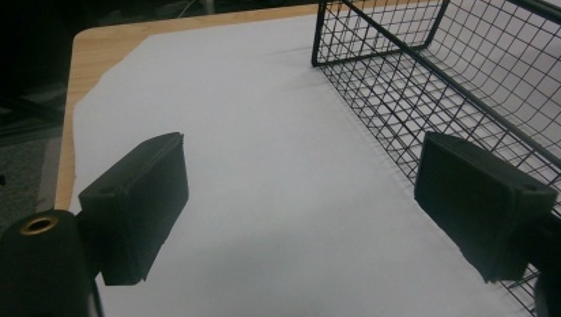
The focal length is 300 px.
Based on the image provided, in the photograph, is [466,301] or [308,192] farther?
[308,192]

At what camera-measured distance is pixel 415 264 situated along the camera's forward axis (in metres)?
0.167

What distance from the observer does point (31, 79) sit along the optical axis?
4.096ft

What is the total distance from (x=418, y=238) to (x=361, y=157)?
69mm

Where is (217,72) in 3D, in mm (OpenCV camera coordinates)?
(-61, -82, 284)

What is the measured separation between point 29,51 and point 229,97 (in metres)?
1.380

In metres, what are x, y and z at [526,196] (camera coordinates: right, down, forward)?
(0.054, 0.008, 0.064)

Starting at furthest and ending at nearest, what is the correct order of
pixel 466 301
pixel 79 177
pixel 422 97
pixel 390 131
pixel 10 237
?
pixel 422 97 → pixel 390 131 → pixel 79 177 → pixel 466 301 → pixel 10 237

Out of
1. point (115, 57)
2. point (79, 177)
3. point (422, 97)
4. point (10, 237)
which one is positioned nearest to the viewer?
point (10, 237)

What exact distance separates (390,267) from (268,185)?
8.8cm

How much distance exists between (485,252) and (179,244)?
14.7 centimetres

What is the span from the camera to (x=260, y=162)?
0.693ft

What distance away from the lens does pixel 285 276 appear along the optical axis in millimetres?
159

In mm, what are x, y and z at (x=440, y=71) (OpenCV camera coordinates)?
(88, -48, 160)

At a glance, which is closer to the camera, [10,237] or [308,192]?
[10,237]

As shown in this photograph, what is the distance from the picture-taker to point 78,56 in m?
0.324

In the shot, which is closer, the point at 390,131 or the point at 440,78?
the point at 440,78

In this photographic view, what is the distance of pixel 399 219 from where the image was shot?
0.185 meters

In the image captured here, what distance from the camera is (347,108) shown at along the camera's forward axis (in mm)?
258

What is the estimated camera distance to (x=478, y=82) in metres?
0.297

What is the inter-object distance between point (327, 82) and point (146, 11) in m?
1.961

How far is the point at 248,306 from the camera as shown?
0.486 ft

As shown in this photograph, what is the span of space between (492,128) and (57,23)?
1.482m
